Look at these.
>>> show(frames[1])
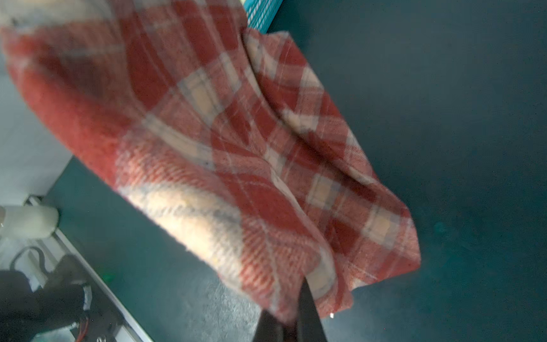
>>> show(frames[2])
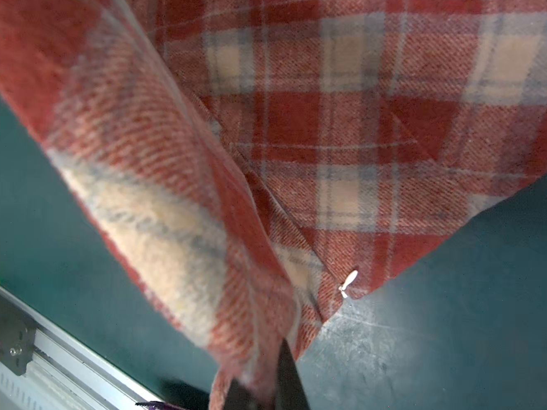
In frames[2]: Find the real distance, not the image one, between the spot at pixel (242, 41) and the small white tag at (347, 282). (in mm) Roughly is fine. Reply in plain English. About 183 millimeters apart.
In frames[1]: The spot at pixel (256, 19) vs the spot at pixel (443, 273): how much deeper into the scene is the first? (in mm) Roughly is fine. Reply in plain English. Around 134 millimeters, I think.
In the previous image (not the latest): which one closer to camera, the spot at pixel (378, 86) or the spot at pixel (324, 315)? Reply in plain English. Looks like the spot at pixel (324, 315).
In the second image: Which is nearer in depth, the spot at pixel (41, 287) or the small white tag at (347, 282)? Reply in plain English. The small white tag at (347, 282) is closest.
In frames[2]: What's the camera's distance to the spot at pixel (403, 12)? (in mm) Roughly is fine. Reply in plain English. That's 168 millimeters.
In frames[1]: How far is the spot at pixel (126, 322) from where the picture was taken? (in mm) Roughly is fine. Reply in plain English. Approximately 376 millimeters.
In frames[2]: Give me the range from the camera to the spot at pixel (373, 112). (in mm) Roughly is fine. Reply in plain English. Around 186 millimeters.
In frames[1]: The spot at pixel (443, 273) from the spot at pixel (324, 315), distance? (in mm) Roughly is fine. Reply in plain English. Roughly 233 millimeters.
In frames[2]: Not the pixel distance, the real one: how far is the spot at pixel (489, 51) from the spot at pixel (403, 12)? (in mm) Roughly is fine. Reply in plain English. Straight line: 52 millimeters.
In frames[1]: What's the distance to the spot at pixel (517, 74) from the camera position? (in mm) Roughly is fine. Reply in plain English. About 286 millimeters.
